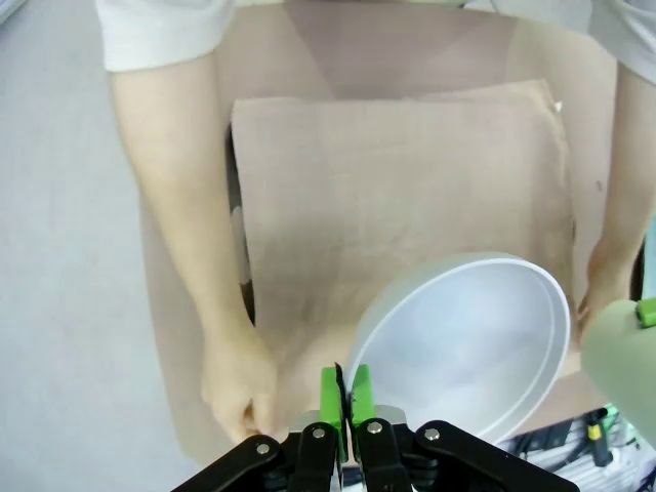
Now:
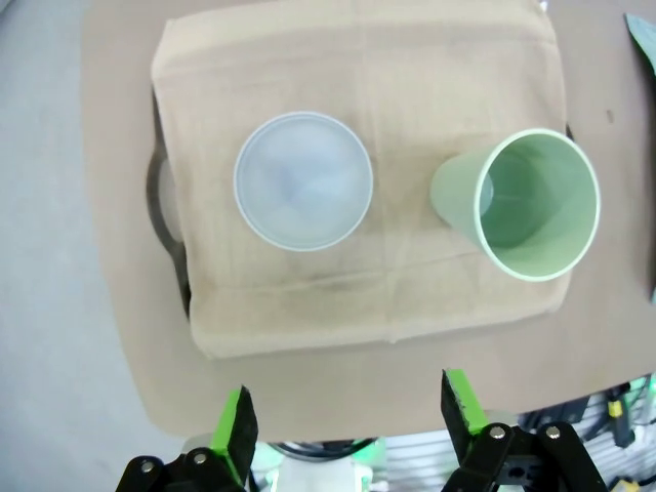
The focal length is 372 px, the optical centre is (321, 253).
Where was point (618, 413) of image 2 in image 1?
[597, 436]
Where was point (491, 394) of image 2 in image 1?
hidden
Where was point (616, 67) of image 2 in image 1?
[606, 142]
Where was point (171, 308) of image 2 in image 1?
hidden
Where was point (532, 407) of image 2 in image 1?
[527, 428]
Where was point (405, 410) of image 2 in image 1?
hidden
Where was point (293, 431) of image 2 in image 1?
hidden
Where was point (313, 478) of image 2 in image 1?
out of view
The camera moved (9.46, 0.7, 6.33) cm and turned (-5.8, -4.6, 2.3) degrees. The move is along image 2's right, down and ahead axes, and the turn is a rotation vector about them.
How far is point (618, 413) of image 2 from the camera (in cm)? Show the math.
Match in image 1: (597, 436)
Lens distortion: too large to triangulate
Depth ≈ 55.4 cm
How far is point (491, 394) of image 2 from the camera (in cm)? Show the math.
Match in image 1: hidden, so can't triangulate
Depth ≈ 42.7 cm
